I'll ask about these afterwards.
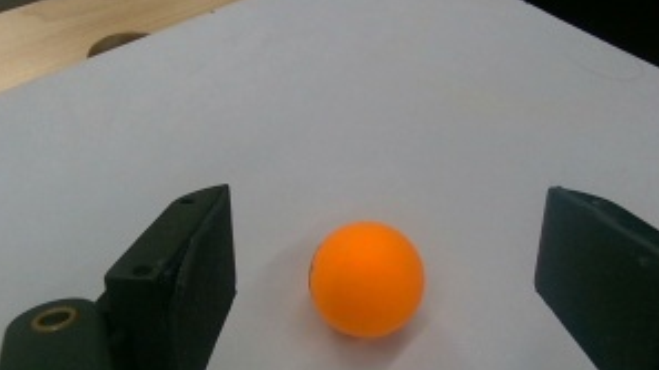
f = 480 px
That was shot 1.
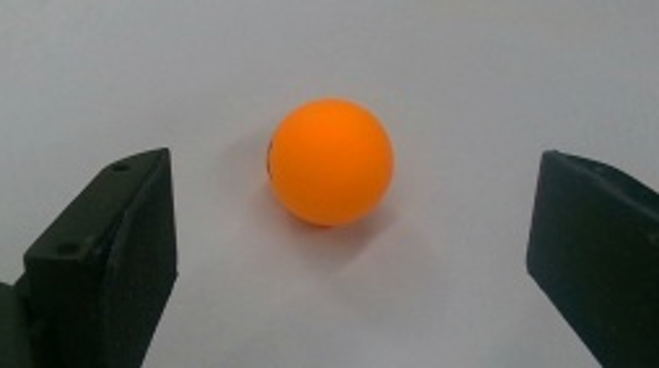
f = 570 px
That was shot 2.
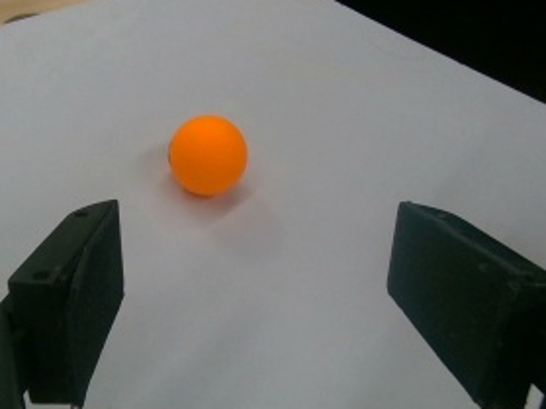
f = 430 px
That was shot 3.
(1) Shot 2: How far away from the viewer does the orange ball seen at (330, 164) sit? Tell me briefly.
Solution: About 16.6 cm.
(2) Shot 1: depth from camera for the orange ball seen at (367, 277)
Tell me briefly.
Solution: 15.5 cm or so.
